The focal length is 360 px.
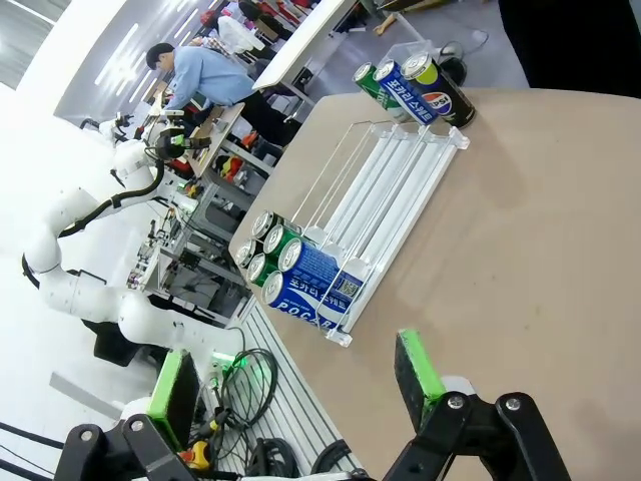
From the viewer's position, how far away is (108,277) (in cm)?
255.8

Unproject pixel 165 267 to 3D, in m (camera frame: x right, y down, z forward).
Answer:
(-1.465, 0.180, 3.220)

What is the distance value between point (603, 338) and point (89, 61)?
15.531 ft

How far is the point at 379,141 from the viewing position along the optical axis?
72.9 cm

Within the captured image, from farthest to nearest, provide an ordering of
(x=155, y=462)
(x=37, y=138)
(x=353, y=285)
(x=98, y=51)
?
(x=98, y=51), (x=37, y=138), (x=353, y=285), (x=155, y=462)

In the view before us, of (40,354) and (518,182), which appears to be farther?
(40,354)

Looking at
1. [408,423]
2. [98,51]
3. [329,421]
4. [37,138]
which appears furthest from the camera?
[98,51]

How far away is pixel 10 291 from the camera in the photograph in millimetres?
2248

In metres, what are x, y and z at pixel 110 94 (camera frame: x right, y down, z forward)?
(-3.154, -2.286, 4.489)

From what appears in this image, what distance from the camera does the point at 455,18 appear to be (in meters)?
2.489

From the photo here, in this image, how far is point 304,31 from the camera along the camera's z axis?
6.441ft

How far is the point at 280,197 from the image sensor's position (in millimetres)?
1010

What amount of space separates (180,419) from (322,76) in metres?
4.416

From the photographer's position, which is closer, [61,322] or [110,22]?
[61,322]

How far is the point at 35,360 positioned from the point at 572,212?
10.152 ft

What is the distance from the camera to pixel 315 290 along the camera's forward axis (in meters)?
0.525

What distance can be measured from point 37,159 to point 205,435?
11.967 ft

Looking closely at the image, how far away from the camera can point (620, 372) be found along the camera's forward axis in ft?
0.802

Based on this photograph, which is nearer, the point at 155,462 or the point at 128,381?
the point at 155,462

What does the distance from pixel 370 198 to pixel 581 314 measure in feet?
1.421

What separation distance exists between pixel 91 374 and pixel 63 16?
3.730 meters

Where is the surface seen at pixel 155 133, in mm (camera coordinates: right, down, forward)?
(-494, -339, 975)

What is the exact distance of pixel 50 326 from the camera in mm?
2436
